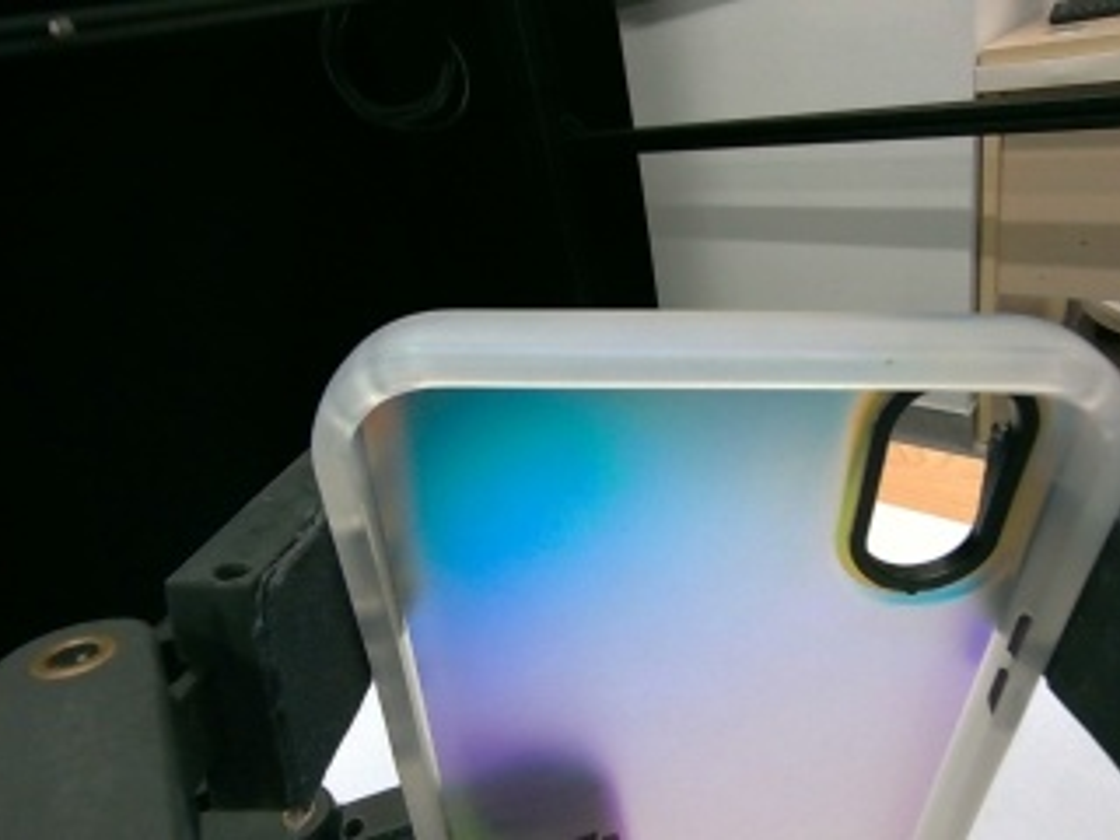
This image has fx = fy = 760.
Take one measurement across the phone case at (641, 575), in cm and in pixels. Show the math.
Physical span ~ 7.0 cm
Edge pixels: (348, 575), (1086, 575)
Span in the image = 1086 - 348 = 738 px
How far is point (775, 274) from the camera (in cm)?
166.7
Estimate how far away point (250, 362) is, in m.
1.28
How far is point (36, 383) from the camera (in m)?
1.07
